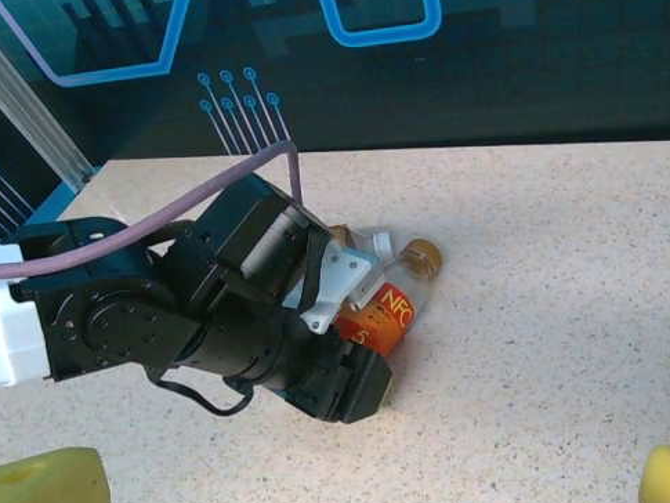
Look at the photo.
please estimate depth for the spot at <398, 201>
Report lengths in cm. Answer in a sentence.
Measured from the camera, the spot at <398, 201> is 64.7 cm away.

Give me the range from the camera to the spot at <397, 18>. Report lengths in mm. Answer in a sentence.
Along the camera's viewing axis, the spot at <397, 18> is 600 mm out.

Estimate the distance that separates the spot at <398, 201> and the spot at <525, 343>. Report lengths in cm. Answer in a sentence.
The segment joining the spot at <398, 201> and the spot at <525, 343> has a length of 24.7 cm.

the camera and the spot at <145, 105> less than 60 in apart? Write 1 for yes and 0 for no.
1

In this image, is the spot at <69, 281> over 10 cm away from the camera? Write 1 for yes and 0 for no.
1

